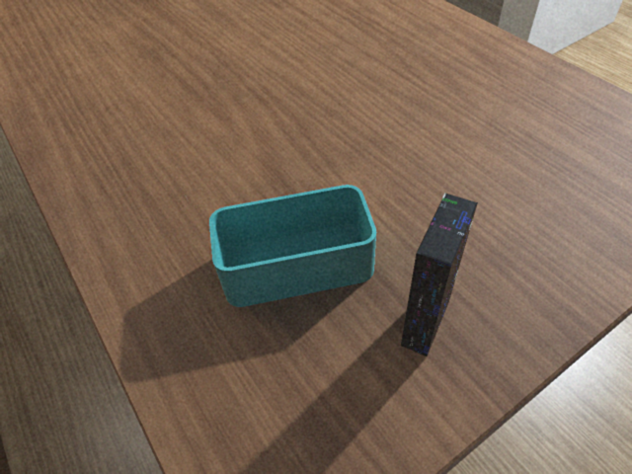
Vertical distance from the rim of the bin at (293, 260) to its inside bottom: 5.2 centimeters
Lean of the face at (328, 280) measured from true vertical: 0 deg
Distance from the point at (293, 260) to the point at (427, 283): 11.8 centimeters
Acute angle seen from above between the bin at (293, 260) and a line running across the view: 12 deg
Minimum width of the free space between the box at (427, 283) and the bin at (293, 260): 4.8 centimeters
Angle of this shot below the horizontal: 51 deg
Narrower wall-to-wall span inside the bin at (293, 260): 6.4 centimeters
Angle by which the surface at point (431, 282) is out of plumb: 0 deg
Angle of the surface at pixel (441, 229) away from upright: 90 deg
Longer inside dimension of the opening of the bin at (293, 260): 13.1 centimeters
